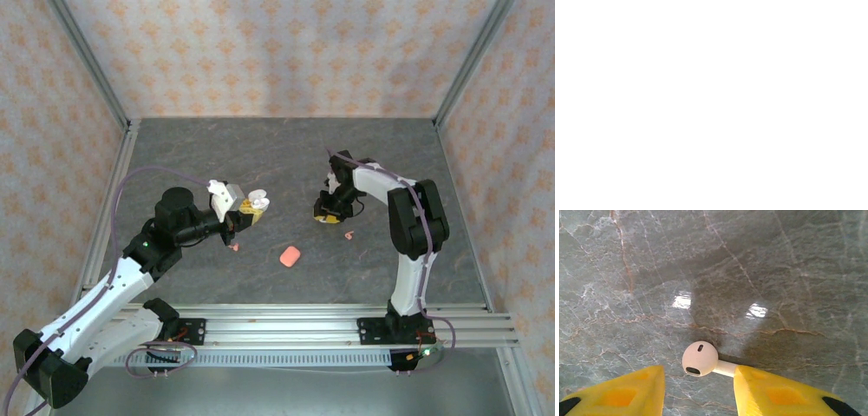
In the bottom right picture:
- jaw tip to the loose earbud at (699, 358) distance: 8 millimetres.
